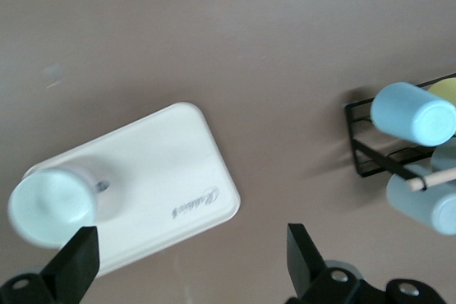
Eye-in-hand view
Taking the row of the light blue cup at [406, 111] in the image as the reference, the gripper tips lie below it.
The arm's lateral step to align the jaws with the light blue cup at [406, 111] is 251 mm to the right.
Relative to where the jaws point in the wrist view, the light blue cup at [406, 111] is 40 mm up.
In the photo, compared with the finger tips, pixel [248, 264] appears lower.
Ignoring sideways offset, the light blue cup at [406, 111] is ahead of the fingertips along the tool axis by 239 mm.
